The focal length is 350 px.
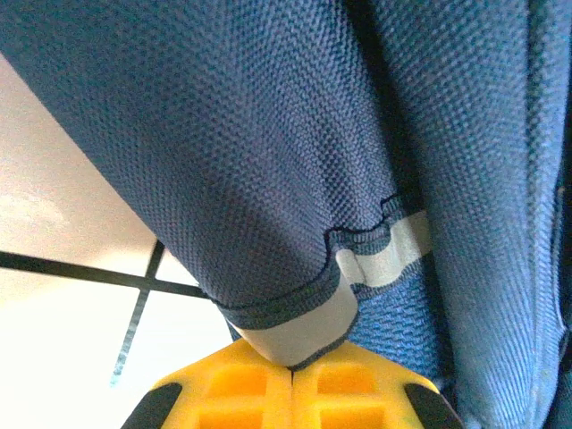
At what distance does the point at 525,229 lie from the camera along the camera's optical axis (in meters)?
0.064

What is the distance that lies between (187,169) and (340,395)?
0.046 m

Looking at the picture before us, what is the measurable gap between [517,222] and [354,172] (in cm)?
3.0

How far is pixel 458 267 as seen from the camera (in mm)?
70

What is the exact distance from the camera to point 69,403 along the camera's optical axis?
10.2 centimetres

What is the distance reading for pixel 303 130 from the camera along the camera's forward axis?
6.0cm

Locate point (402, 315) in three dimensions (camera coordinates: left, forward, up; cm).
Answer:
(-2.7, 8.1, -2.3)

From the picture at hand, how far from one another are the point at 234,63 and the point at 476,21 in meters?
0.034

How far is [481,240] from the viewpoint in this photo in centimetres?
6.5

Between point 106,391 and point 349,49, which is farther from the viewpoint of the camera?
point 106,391

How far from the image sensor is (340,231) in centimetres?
7.0

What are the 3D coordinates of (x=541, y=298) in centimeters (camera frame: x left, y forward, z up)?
(-5.5, 7.4, -1.7)

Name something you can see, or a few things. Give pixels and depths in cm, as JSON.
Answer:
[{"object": "grey-trimmed hem", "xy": [295, 326], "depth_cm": 6.5}]

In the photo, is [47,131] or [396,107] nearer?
[396,107]

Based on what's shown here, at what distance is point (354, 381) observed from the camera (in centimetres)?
7.1

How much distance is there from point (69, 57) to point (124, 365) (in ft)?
0.320

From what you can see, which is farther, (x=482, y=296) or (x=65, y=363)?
(x=65, y=363)

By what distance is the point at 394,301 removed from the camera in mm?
80
